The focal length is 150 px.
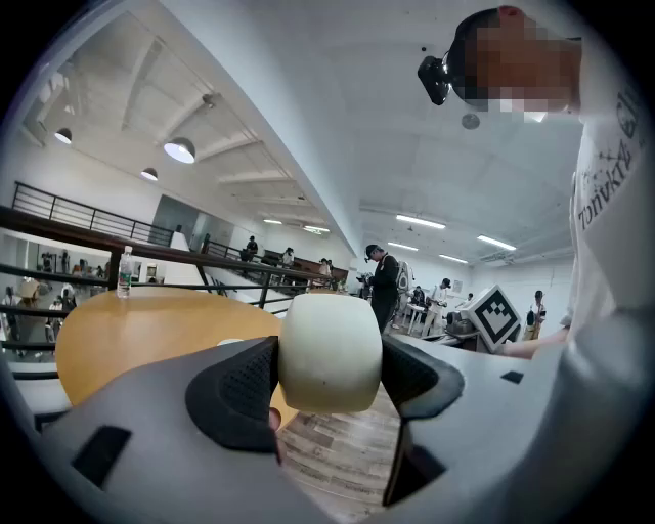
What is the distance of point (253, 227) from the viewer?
7388mm

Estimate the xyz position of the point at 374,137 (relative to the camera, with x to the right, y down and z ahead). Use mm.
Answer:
(858, -2358, 2431)

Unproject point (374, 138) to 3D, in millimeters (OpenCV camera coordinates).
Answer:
(862, -2348, 2449)

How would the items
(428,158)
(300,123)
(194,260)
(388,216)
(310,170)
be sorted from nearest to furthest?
(194,260)
(300,123)
(310,170)
(428,158)
(388,216)

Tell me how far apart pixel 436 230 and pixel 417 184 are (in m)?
2.495

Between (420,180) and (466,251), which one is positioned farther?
(466,251)

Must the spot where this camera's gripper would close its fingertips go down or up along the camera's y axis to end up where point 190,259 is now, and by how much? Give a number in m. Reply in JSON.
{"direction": "up", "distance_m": 0.061}

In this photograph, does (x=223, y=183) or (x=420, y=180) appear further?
(x=223, y=183)

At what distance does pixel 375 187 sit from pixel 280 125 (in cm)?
340.0

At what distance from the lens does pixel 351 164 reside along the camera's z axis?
3112 mm

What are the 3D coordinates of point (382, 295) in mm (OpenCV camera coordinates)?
(736, 481, 2050)

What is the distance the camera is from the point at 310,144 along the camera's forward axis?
1611mm

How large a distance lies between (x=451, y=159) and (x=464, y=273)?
5785 millimetres

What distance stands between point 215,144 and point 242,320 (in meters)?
5.466

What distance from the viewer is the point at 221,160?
400.2 cm

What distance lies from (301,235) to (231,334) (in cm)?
672.2

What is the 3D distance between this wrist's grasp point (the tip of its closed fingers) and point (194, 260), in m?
1.163

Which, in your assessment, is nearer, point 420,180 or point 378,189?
point 420,180

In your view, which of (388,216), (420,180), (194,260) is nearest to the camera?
(194,260)

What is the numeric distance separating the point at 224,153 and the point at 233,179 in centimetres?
138.5

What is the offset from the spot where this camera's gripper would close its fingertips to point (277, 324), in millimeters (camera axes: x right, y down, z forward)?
(-297, 310, 701)

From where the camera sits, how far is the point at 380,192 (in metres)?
4.099

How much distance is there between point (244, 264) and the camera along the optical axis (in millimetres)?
1289

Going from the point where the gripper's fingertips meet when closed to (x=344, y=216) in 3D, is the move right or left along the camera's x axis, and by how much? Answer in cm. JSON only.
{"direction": "right", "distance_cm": 35.3}

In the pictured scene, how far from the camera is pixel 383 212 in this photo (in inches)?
186.38

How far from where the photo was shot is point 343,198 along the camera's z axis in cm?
318.4

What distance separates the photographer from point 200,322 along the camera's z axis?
527 millimetres
